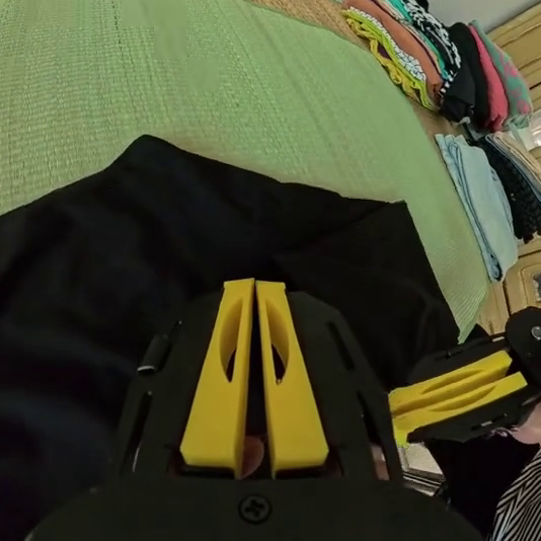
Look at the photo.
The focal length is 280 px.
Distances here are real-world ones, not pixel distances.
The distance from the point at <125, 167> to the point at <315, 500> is 30.5 centimeters.
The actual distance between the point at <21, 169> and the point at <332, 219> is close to 38.8 centimeters.
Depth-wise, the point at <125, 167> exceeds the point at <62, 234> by 4.9 centimeters.
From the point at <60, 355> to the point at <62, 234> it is 10.5 centimeters.
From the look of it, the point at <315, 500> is 4.5 centimeters from the camera.
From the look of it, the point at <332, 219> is 39.1 centimeters from the camera.
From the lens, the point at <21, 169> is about 21.9 centimeters away.
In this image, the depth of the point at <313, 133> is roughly 47.0 centimeters.
